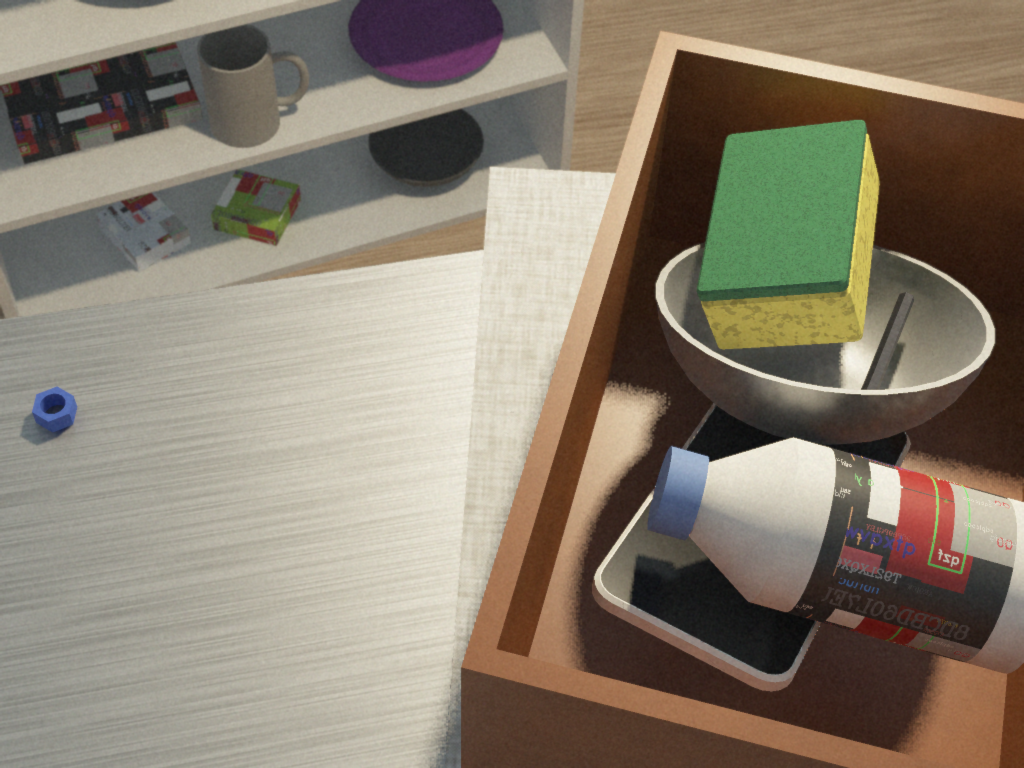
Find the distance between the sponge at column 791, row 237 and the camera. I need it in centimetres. 59.1
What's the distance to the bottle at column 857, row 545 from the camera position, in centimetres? 50.5
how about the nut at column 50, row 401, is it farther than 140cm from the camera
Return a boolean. False
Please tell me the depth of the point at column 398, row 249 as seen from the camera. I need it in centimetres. 188.5
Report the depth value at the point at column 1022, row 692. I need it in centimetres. 57.6
